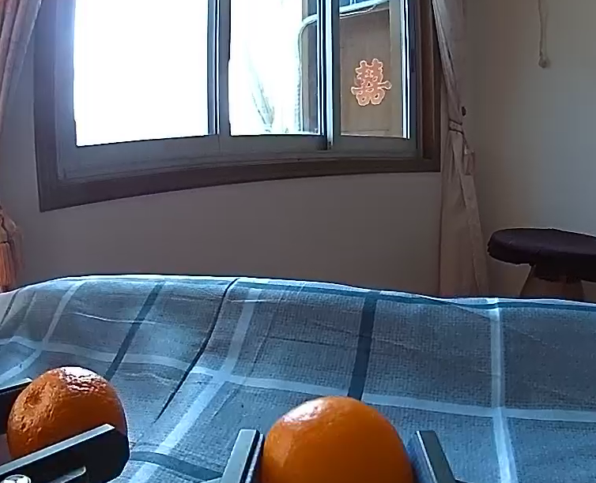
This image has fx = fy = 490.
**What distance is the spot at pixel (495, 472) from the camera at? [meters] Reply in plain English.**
In this image, the depth of the spot at pixel (495, 472) is roughly 0.242 meters.

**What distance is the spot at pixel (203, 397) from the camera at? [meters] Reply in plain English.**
In this image, the depth of the spot at pixel (203, 397) is roughly 0.334 meters.

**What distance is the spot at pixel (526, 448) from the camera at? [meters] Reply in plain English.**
In this image, the depth of the spot at pixel (526, 448) is roughly 0.261 meters.

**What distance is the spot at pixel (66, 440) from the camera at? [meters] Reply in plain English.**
In this image, the depth of the spot at pixel (66, 440) is roughly 0.127 meters.

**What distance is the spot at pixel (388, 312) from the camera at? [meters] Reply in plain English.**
In this image, the depth of the spot at pixel (388, 312) is roughly 0.387 meters.

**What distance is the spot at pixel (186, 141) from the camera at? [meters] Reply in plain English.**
In this image, the depth of the spot at pixel (186, 141) is roughly 1.472 meters.

